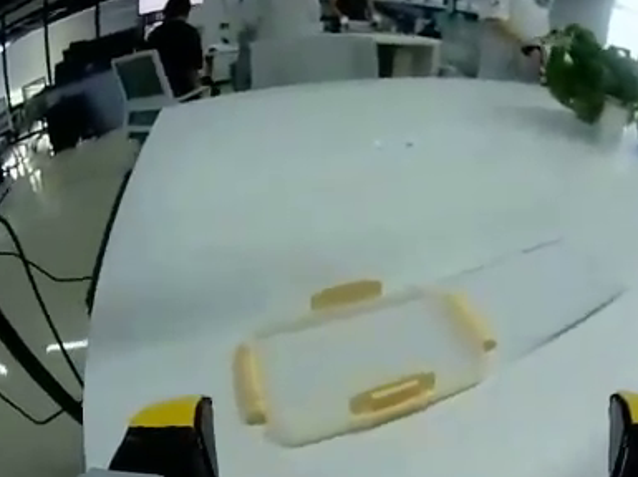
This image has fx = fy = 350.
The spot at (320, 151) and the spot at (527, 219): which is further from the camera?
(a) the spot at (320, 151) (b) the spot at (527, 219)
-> a
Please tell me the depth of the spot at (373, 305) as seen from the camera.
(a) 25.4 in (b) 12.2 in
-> b
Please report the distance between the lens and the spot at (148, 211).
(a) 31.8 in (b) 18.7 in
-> b
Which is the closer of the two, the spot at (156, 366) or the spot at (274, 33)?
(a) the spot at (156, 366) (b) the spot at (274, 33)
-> a
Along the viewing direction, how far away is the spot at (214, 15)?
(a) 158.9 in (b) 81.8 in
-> a
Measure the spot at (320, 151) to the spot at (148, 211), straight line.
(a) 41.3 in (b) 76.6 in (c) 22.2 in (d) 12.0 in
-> d
